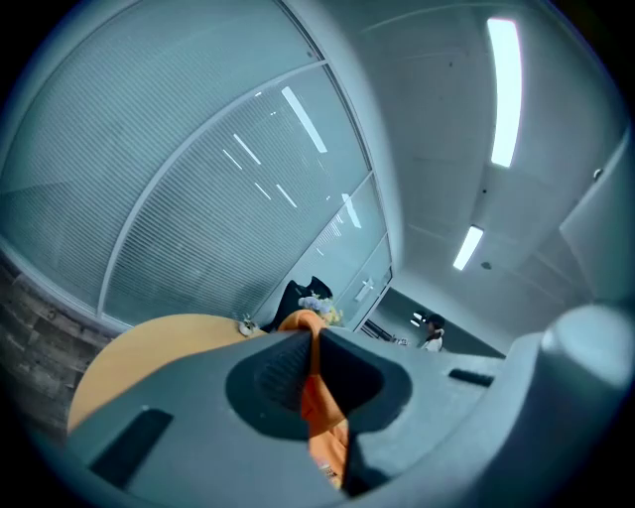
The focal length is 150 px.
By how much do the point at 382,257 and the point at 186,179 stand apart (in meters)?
2.72

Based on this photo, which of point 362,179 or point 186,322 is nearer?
point 186,322

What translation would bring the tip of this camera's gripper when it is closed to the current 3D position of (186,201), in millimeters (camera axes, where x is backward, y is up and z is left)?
(-492, 318, 664)

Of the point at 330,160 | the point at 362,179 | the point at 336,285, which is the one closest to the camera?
the point at 330,160

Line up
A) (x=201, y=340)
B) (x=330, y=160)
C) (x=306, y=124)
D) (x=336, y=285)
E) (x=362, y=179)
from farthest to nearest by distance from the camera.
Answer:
(x=336, y=285) → (x=362, y=179) → (x=330, y=160) → (x=306, y=124) → (x=201, y=340)

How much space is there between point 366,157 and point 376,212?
28.53 inches

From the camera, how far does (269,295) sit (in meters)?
1.22

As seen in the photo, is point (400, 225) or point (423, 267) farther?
point (423, 267)

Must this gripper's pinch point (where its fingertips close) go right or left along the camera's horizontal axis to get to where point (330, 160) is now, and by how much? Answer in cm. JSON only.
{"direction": "right", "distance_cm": 11.7}

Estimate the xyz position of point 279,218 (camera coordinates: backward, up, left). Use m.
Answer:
(-1.004, 0.242, 0.246)

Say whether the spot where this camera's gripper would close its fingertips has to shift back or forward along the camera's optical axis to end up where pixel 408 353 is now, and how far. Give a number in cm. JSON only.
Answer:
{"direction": "back", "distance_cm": 5.0}

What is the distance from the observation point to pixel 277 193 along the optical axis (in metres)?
0.92

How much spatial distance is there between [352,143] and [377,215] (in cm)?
100.2

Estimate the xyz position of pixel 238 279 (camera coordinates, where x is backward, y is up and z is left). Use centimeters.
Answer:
(-98.6, -18.1, 53.9)

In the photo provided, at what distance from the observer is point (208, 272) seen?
2.714 feet

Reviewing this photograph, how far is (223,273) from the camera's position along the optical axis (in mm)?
896

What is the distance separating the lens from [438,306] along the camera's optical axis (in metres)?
2.91

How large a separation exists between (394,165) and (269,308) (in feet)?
7.27

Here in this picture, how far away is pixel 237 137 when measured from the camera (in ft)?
2.03

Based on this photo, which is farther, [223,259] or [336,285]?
[336,285]

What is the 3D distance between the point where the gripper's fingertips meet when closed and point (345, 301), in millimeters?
2314

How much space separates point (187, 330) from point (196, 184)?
67.5 cm

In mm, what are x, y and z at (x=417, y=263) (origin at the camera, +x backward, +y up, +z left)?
(-3573, -262, -2752)

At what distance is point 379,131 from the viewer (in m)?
1.25

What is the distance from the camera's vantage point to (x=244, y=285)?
1034 mm

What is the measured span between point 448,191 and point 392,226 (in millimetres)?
1175

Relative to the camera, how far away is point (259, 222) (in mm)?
926
